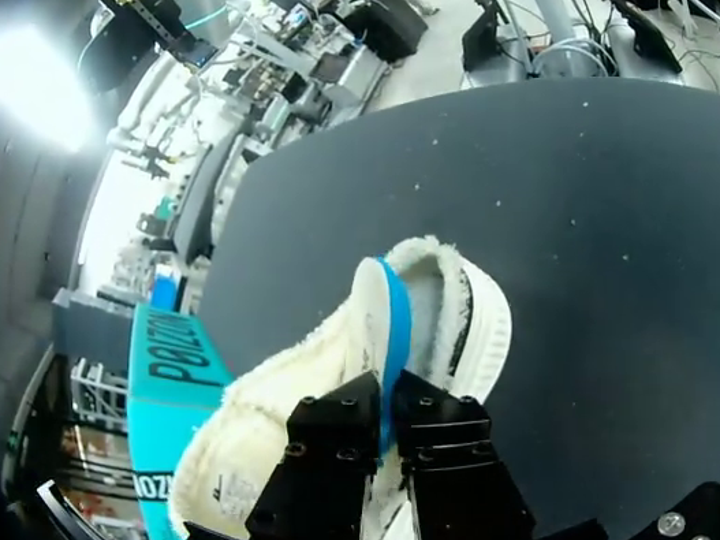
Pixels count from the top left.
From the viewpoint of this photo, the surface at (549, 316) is 4.9 inches away.
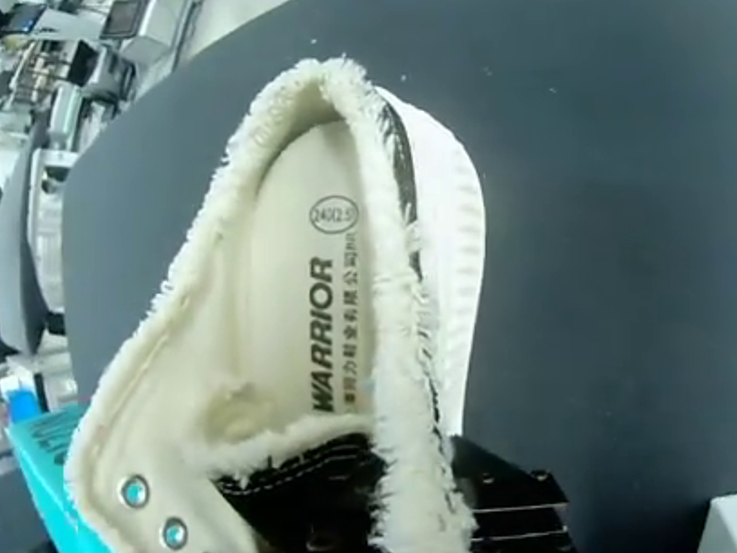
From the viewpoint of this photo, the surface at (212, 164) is 11.1 inches away.
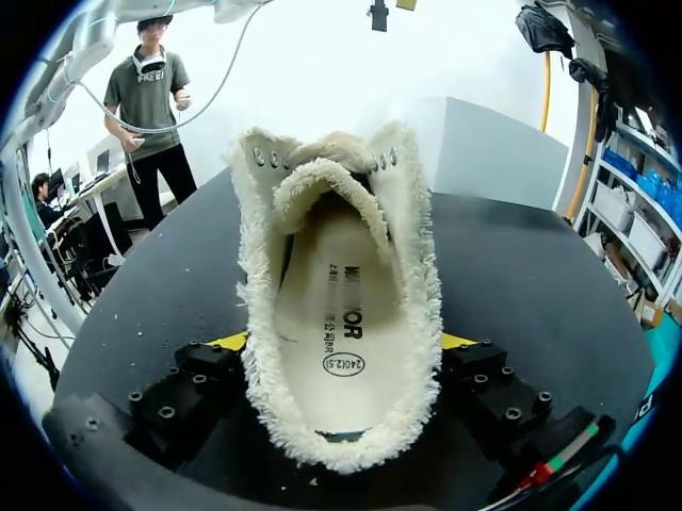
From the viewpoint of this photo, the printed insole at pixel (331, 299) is 4.4 inches away.
